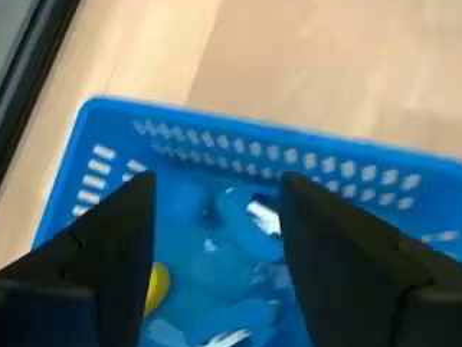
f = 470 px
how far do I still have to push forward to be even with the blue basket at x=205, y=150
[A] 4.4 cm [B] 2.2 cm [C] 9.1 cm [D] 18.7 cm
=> [C]
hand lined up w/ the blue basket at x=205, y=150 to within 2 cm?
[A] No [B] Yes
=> [A]
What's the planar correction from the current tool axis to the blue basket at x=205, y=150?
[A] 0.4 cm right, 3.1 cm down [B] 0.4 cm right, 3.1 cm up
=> [A]
